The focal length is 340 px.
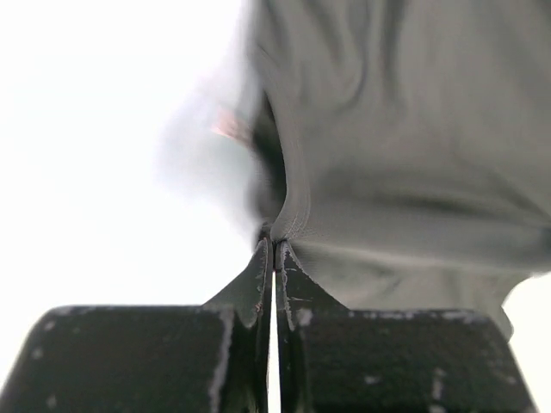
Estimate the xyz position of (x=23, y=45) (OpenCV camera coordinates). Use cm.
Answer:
(-17.0, -10.9, 22.4)

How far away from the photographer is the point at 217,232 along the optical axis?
0.828 ft

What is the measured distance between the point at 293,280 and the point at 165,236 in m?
0.174

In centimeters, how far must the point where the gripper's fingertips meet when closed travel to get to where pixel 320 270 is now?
12.3

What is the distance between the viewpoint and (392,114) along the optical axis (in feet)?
0.800

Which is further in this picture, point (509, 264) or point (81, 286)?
point (509, 264)

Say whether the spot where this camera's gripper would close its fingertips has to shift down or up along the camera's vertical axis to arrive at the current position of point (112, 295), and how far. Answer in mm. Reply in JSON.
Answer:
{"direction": "down", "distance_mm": 48}

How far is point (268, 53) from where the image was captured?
22.7 centimetres

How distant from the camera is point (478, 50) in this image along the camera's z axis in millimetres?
248

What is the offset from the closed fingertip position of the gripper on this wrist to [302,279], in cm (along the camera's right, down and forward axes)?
(1.0, 0.4, -5.1)

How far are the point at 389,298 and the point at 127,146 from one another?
0.244 metres

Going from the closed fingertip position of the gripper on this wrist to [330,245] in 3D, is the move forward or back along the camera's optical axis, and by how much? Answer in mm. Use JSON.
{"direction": "forward", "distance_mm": 105}

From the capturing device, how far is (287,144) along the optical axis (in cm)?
23.2

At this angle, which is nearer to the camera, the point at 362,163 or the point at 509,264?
the point at 362,163

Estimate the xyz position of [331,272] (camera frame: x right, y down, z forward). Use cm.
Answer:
(4.6, 5.3, 26.6)

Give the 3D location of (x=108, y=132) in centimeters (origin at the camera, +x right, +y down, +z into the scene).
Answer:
(-11.9, -5.3, 23.6)

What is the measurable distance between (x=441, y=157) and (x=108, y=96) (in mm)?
253

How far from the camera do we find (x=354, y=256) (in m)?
0.265

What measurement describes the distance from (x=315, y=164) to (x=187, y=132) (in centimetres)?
9.7

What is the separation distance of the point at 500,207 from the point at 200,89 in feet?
0.863

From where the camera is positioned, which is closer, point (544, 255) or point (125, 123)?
point (125, 123)

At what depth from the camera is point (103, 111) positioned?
0.768 feet

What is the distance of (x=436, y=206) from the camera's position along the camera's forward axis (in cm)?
27.0

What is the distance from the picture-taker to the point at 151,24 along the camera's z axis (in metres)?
0.234
